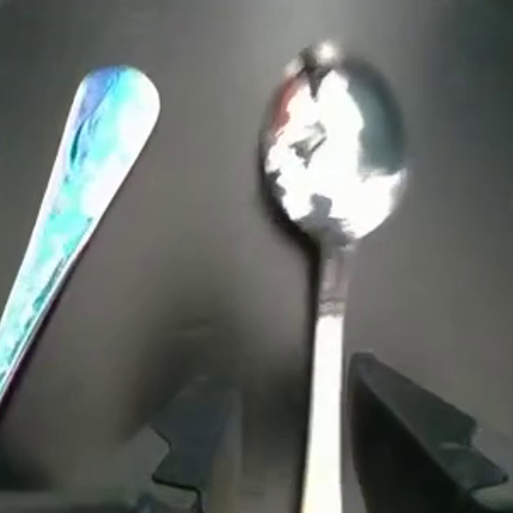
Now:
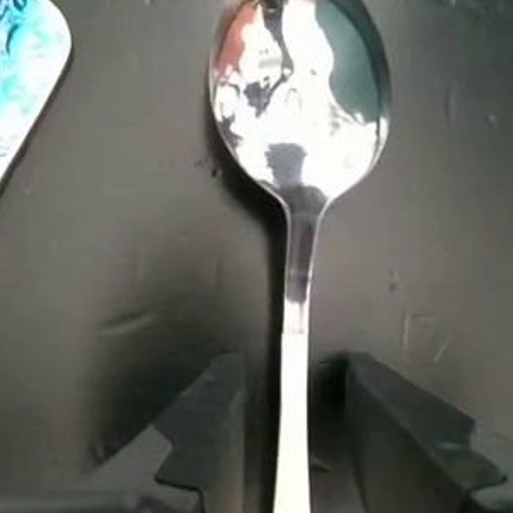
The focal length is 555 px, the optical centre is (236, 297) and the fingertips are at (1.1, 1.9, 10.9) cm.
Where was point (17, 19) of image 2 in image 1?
[119, 90]
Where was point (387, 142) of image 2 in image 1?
[408, 187]
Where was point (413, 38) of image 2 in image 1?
[428, 94]
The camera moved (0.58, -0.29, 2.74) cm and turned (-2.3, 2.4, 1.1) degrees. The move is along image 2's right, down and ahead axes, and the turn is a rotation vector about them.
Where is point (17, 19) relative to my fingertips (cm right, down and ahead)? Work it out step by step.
Same point in image 1: (119, 90)
Lens distortion: small
Without the rotation = (119, 90) rotated by (2.3, -2.4, -1.1) degrees = (88, 65)
Parallax in x = 88 - 17 = 71 px
Pixels from centre = 88 - 236 = -148 px
Depth = (focal length * move right - pixels from centre * move ahead) / parallax = (555 * 0.58 - (-148) * 2.74) / 71 = (321.9 - (-405.52)) / 71 = 727.42 / 71 = 10.2 cm
Right of the camera = (x - centre x) * depth / focal length = (17 - 236) * 10.2 / 555 = -4.0 cm
Down from the camera = (y - centre y) * depth / focal length = (19 - 297) * 10.2 / 555 = -5.1 cm
From the fingertips = (right, down, depth) - fingertips = (-4.0, -5.1, 10.2) - (1.1, 1.9, 10.9) = (-5.1, -7.0, -0.7) cm
Between the fingers? no
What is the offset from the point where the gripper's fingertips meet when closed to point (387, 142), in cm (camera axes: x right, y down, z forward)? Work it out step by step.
Same point in image 1: (408, 187)
Lens distortion: small
Without the rotation = (408, 187) rotated by (2.3, -2.4, -1.1) degrees = (382, 162)
Parallax in y = 162 - 142 = 20 px
Pixels from centre = 162 - 297 = -135 px
Depth = (focal length * move down - pixels from centre * move ahead) / parallax = (555 * (-0.29) - (-135) * 2.74) / 20 = (-160.95 - (-369.9)) / 20 = 208.95 / 20 = 10.4 cm
Right of the camera = (x - centre x) * depth / focal length = (387 - 236) * 10.4 / 555 = 2.8 cm
Down from the camera = (y - centre y) * depth / focal length = (142 - 297) * 10.4 / 555 = -2.9 cm
From the fingertips = (right, down, depth) - fingertips = (2.8, -2.9, 10.4) - (1.1, 1.9, 10.9) = (1.7, -4.8, -0.5) cm
Between the fingers? no
